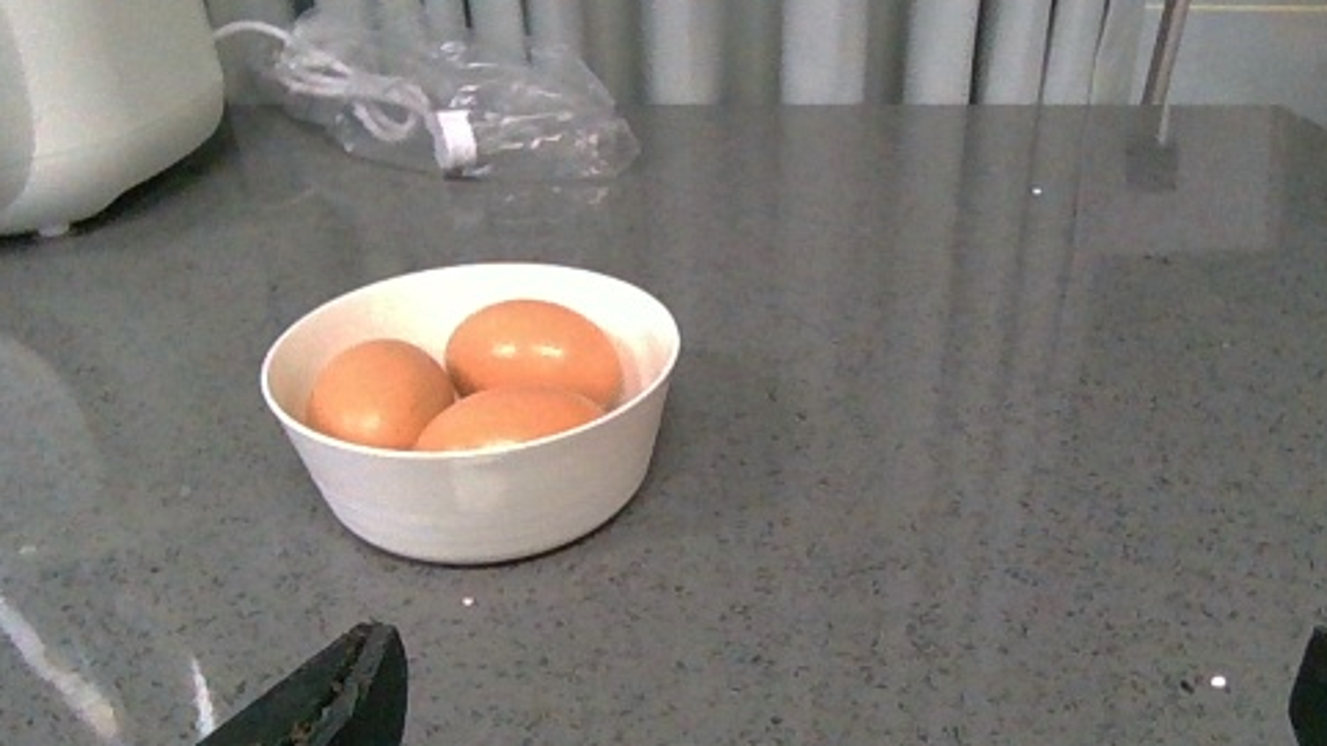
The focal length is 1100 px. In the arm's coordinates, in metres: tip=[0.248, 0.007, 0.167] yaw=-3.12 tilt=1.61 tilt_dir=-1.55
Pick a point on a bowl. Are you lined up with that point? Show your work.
Bowl: pixel (499, 505)
Spot straight below the gripper: below the image
Error right in the image ≈ -0.074 m
Error up in the image ≈ 0.168 m
Image right, in the arm's axes = (cos(yaw), sin(yaw)) = (cos(-3.12), sin(-3.12)) = (-1.000, -0.022)
Image up, in the arm's axes = (-sin(yaw), cos(yaw)) = (0.022, -1.000)
Move = error right * image right + error up * image up = -0.074 * (-1.000, -0.022) + 0.168 * (0.022, -1.000) = (0.078, -0.166) m
New position = tip + move = (0.248, 0.007) + (0.078, -0.166) = (0.326, -0.159) m
Length of the move = sqrt(0.078^2 + (-0.166)^2) = 0.183 m
Lined up (within 0.02 m)? 0.183 >= 0.02, so no
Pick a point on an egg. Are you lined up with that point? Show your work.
Egg: pixel (540, 345)
Spot straight below the gripper: below the image
Error right in the image ≈ -0.072 m
Error up in the image ≈ 0.236 m
Image right, in the arm's axes = (cos(yaw), sin(yaw)) = (cos(-3.12), sin(-3.12)) = (-1.000, -0.022)
Image up, in the arm's axes = (-sin(yaw), cos(yaw)) = (0.022, -1.000)
Move = error right * image right + error up * image up = -0.072 * (-1.000, -0.022) + 0.236 * (0.022, -1.000) = (0.077, -0.234) m
New position = tip + move = (0.248, 0.007) + (0.077, -0.234) = (0.325, -0.227) m
Length of the move = sqrt(0.077^2 + (-0.234)^2) = 0.246 m
Lined up (within 0.02 m)? 0.246 >= 0.02, so no
